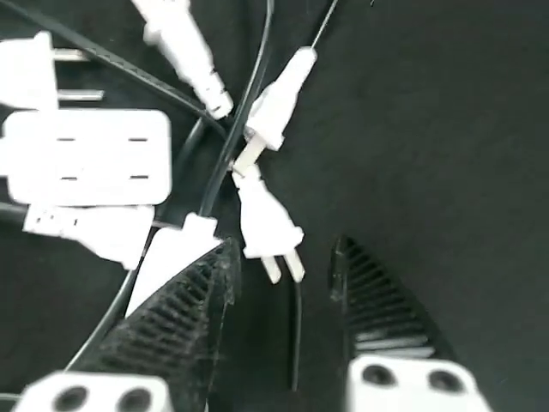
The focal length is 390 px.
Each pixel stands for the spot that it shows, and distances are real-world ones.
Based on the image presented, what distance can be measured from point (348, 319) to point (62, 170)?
10.2cm

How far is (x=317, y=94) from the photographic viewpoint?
0.164 metres

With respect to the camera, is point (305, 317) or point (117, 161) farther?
point (305, 317)

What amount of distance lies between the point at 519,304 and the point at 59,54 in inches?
9.86

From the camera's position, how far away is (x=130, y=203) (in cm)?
13.9

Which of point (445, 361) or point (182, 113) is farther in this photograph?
point (182, 113)

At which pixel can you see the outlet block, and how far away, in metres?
(87, 158), 0.131 metres

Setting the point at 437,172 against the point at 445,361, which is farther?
the point at 437,172

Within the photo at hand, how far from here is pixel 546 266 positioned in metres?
0.218

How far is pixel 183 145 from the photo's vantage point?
5.98 inches

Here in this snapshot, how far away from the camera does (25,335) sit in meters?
0.146

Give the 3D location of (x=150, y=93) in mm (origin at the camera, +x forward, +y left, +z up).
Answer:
(146, 44, 40)

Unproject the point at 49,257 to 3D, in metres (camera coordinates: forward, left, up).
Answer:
(0.144, 0.081, -0.021)

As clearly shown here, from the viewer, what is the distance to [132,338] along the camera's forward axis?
0.291 ft

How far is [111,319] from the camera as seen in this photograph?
15.3 cm

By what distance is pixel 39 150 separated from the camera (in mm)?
127

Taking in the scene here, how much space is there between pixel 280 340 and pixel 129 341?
0.336 feet

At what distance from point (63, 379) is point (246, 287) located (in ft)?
0.325

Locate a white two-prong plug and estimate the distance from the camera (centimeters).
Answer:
(268, 225), 16.0 centimeters
